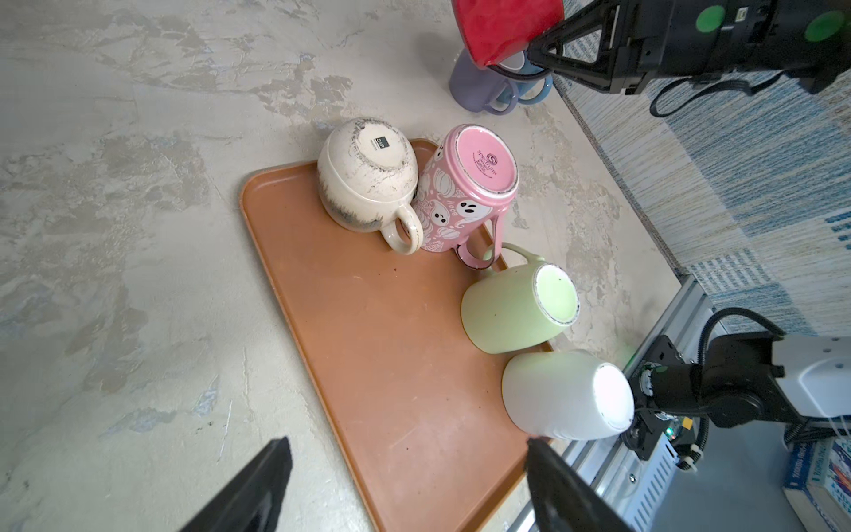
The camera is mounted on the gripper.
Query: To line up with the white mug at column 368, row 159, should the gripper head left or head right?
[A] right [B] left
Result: B
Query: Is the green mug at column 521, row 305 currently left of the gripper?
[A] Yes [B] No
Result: B
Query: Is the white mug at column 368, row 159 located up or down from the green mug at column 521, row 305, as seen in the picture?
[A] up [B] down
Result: A
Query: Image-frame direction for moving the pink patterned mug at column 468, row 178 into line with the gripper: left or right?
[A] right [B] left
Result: B
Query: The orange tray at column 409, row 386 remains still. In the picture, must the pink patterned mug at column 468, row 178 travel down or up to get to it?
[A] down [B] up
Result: A
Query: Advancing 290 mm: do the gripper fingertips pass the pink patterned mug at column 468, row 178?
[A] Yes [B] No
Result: A
